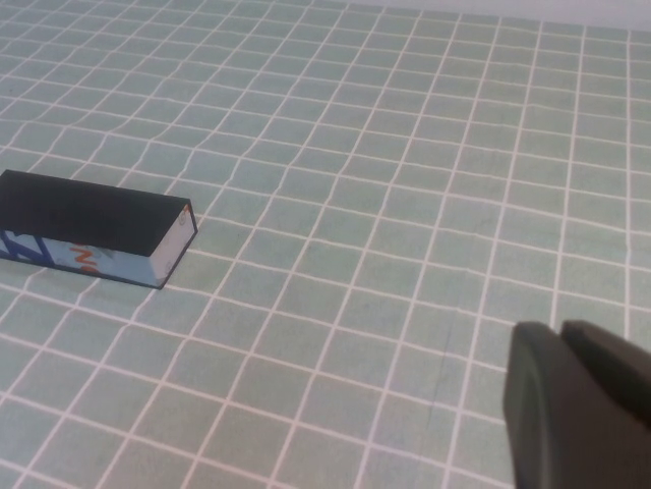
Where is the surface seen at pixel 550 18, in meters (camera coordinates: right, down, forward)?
(0.276, -0.290, 0.756)

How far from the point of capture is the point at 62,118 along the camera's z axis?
660 mm

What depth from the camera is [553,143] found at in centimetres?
59.4

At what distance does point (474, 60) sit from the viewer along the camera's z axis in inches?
27.93

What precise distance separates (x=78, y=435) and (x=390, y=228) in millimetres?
282

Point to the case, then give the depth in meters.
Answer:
(86, 229), 0.471 meters

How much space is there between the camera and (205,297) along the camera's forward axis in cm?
47.6

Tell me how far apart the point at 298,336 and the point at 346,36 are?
46.0cm

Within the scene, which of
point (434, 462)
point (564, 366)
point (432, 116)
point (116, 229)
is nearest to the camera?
point (564, 366)

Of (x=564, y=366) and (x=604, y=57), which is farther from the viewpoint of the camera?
(x=604, y=57)

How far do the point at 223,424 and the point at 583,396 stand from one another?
0.351m

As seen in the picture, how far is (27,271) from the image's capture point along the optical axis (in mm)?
500

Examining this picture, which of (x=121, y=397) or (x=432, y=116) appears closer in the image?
(x=121, y=397)

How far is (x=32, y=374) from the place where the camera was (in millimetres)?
434

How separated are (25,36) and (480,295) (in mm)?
676

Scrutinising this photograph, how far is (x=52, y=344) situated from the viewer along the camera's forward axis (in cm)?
45.6

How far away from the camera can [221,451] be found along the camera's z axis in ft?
1.274

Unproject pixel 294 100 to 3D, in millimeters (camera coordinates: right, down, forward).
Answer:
(-31, -170, 667)
